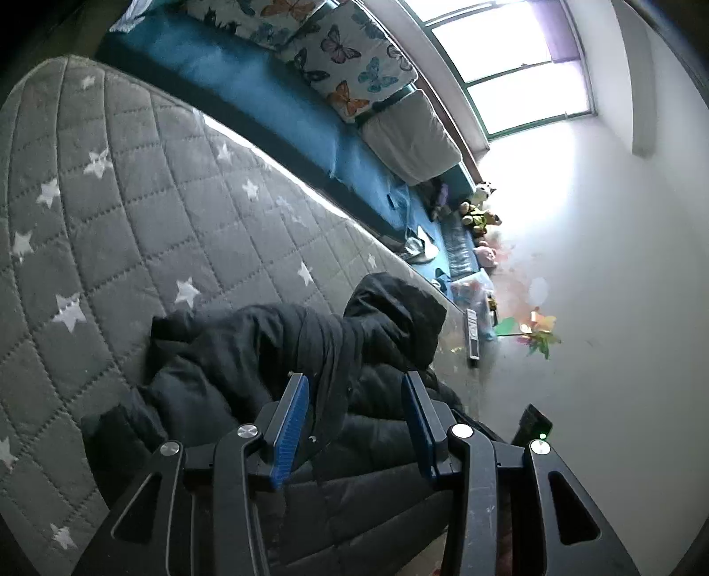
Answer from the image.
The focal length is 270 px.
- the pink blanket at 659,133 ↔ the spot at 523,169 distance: not visible
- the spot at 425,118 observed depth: 1.5 m
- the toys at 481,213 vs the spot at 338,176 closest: the spot at 338,176
